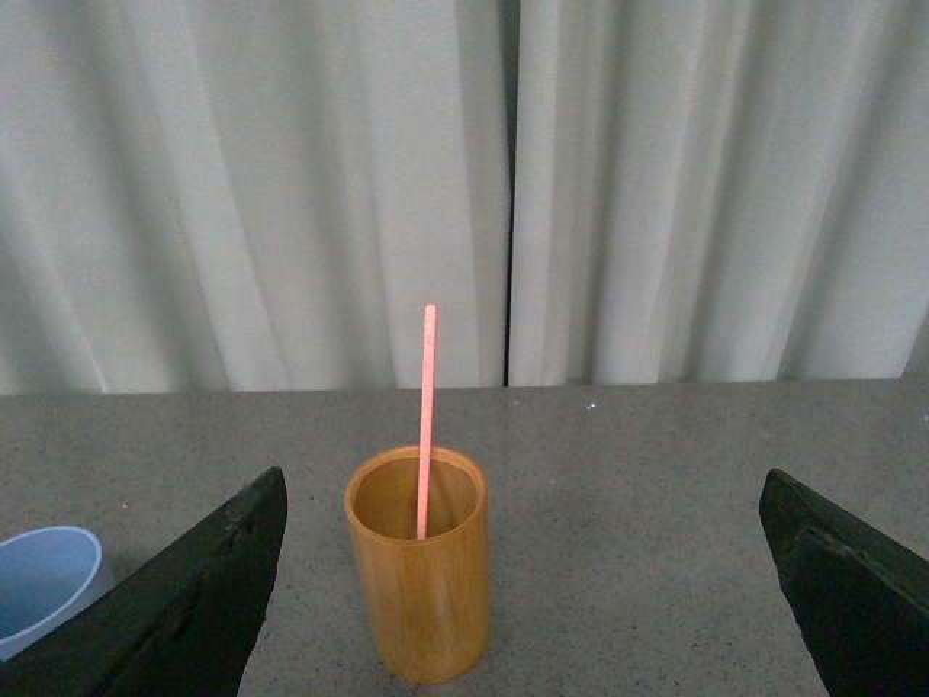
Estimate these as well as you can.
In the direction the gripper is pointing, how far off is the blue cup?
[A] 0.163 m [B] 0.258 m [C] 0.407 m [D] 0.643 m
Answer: A
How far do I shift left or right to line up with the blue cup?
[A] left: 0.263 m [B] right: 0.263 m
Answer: A
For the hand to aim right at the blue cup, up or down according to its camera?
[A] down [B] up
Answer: A
